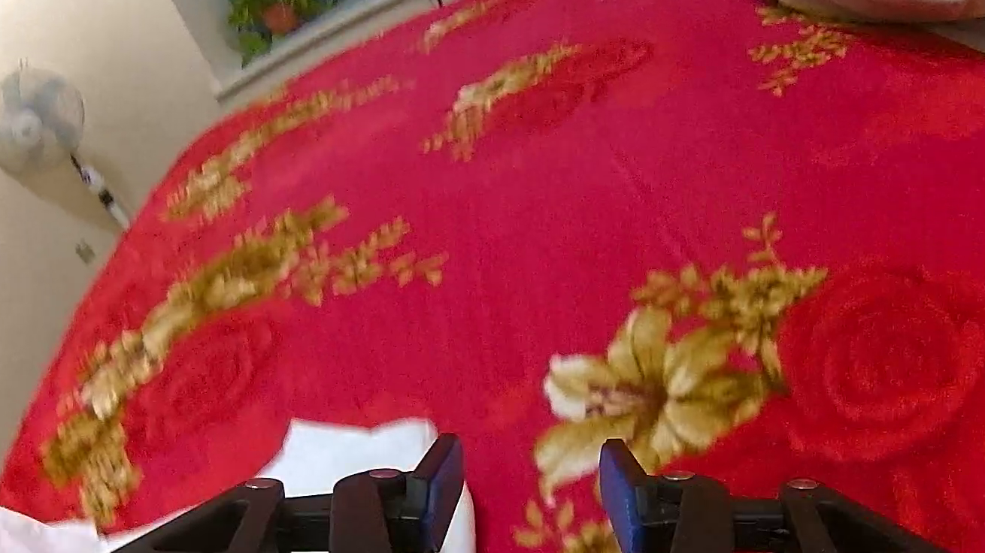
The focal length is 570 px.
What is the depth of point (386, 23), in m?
1.810
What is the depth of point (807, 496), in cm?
8.5
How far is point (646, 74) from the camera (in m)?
0.646
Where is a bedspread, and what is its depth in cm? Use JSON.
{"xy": [610, 194], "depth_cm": 47.4}
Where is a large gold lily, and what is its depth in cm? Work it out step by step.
Pixel: (660, 395)
Opposite edges: (535, 457), (734, 342)
Span in the image = √((734 − 535)² + (457 − 342)²) = 230 px
True span ≈ 13.6 cm
Depth = focal length × true span / span in the image = 570 × 13.6 / 230 = 33.7 cm
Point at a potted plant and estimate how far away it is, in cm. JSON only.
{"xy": [276, 1], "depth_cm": 188.7}
